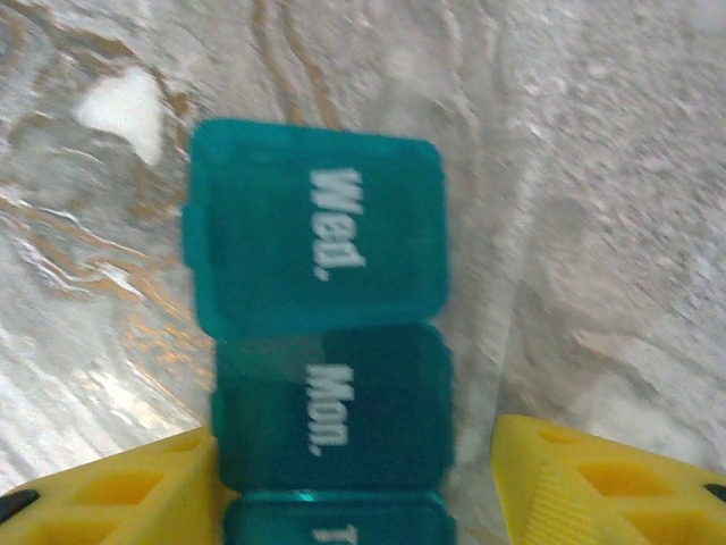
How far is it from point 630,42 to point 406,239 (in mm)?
69

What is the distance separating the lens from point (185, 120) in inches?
3.83

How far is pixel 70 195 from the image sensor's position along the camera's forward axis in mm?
99

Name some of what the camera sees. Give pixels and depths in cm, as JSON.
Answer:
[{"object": "teal rectangular plastic pill organiser", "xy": [323, 342], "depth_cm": 7.0}, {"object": "marble counter", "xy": [613, 227], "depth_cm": 9.3}]

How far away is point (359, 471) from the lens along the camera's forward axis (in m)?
0.072

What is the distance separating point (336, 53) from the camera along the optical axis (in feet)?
0.313

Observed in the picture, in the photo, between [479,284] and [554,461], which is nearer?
[554,461]

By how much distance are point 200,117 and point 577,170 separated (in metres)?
0.082

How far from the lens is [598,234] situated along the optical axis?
9.3 centimetres

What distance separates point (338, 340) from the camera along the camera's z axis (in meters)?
0.070

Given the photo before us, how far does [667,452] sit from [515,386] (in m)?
0.035

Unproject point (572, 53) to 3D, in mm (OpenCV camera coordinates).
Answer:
(44, -46, 93)

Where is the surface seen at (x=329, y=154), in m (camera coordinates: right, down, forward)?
(-0.005, -0.018, 0.069)

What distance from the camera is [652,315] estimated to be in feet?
0.304

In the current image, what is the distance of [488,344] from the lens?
0.095 meters

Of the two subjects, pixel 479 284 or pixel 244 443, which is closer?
pixel 244 443
